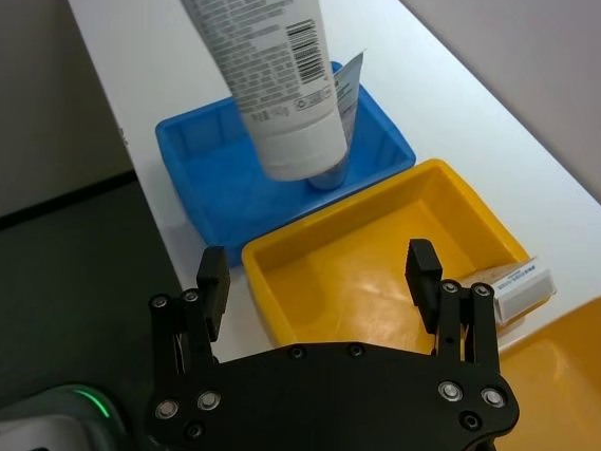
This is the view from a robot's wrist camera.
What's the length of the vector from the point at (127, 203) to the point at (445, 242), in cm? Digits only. 103.0
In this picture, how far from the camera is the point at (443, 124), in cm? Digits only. 57.6
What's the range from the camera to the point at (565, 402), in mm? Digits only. 394
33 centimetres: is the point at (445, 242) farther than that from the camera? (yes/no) Yes
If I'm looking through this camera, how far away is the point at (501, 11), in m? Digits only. 0.538
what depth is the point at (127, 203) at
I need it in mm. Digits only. 1240
